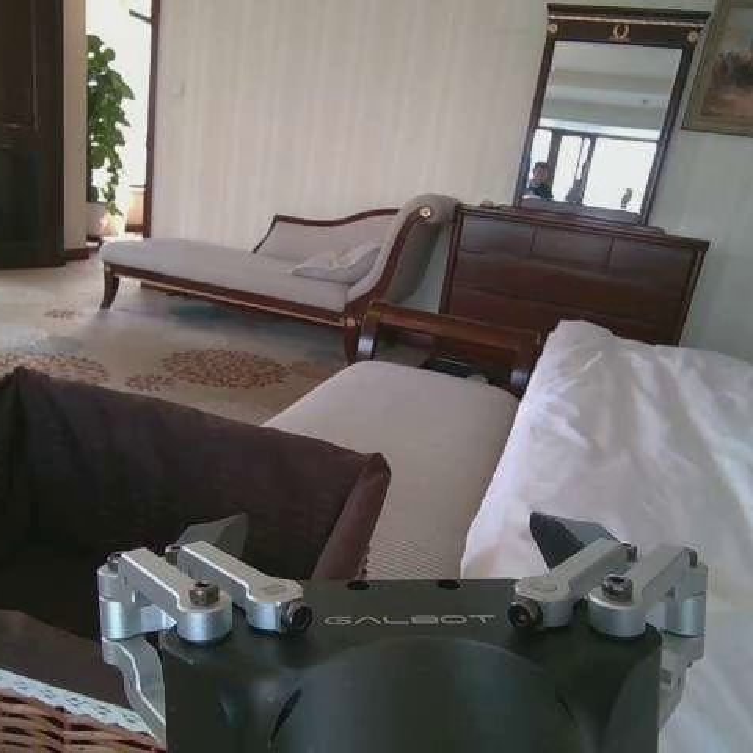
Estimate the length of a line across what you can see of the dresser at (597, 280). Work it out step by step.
Actual size ≈ 113.3 cm
Opposite edges: (449, 258), (692, 294)
Size in pixels = √((692 − 449)² + (294 − 258)²) = 246 px
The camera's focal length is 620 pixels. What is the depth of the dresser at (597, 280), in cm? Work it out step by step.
Distance from the camera = focal length × actual size / size in pixels = 620 × 113.3 / 246 = 285.6 cm
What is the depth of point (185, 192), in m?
3.959
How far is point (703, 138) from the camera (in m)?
3.039
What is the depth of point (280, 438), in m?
0.589
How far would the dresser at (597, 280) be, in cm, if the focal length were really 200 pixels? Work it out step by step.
Distance from the camera = focal length × actual size / size in pixels = 200 × 113.3 / 246 = 92.1 cm
